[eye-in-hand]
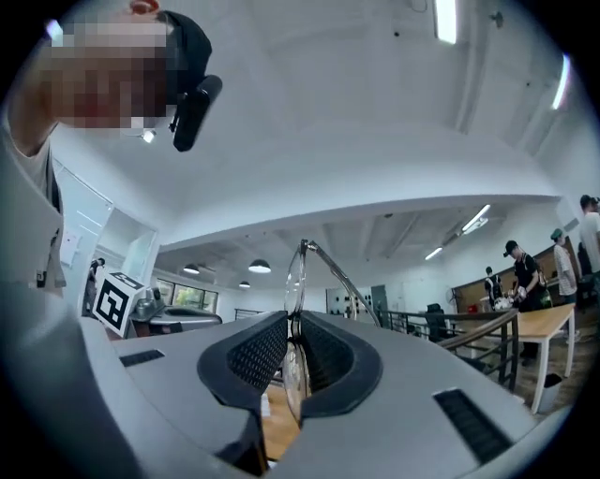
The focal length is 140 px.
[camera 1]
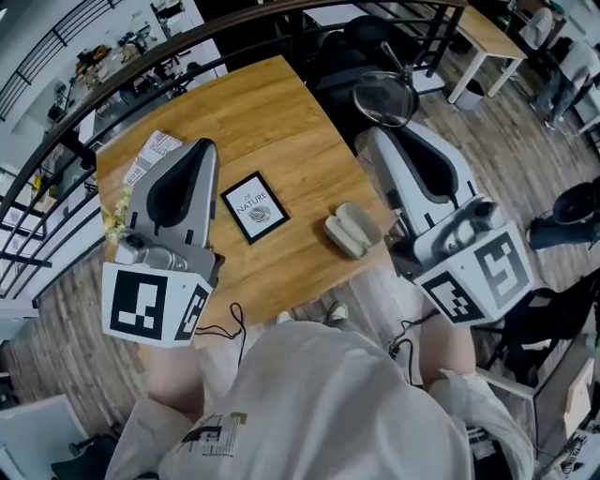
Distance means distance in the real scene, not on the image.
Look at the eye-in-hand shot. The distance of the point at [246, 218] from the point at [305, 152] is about one hundred eighteen centimetres.
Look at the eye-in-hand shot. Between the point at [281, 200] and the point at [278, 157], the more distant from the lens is the point at [278, 157].
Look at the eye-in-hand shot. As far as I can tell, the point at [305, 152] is one hundred seventy-three centimetres from the camera.
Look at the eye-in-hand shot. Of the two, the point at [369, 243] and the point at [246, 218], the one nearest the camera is the point at [246, 218].
